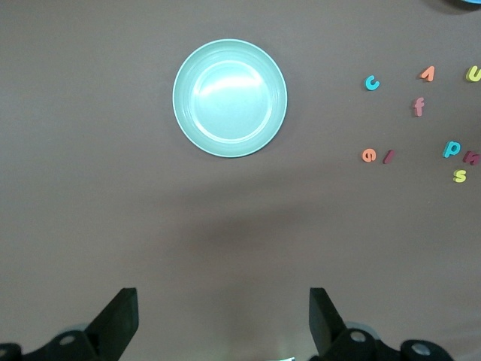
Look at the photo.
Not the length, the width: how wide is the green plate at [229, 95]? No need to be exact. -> Close to 197 mm.
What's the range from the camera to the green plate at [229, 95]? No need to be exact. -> The camera is 517 mm from the green plate at [229, 95].
